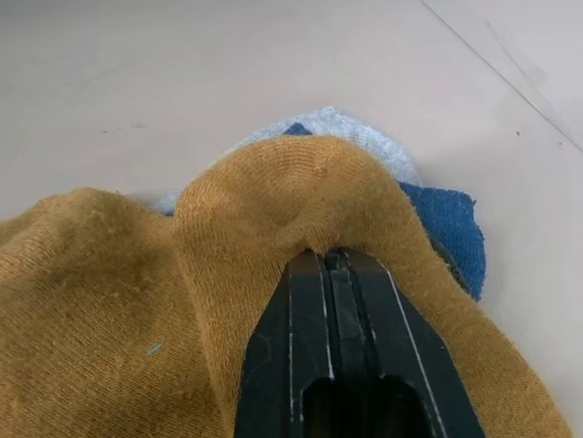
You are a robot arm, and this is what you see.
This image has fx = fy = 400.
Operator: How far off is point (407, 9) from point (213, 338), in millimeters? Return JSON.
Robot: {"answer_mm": 235}
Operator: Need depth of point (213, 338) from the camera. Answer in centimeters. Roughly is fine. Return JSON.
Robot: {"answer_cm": 9}
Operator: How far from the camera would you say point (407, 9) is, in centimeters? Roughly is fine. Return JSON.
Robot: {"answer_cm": 24}
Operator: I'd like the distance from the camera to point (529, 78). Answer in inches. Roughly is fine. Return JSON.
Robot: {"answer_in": 9}
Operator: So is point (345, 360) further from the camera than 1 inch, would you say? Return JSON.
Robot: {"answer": true}
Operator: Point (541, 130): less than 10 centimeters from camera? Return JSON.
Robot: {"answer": false}
